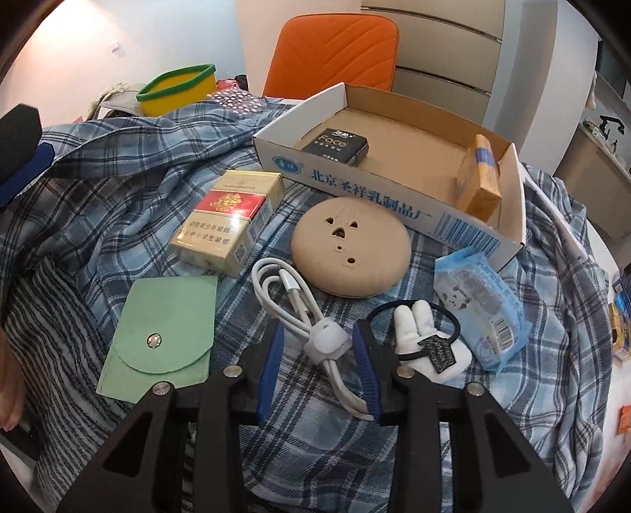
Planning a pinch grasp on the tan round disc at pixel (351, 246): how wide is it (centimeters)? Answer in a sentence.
The tan round disc at pixel (351, 246) has a width of 7.9 cm.
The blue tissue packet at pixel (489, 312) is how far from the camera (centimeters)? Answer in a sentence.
The camera depth at the blue tissue packet at pixel (489, 312) is 11.5 cm.
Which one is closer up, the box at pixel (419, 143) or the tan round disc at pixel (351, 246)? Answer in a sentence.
Comparing how far the box at pixel (419, 143) and the tan round disc at pixel (351, 246) are from the camera, the nearer is the tan round disc.
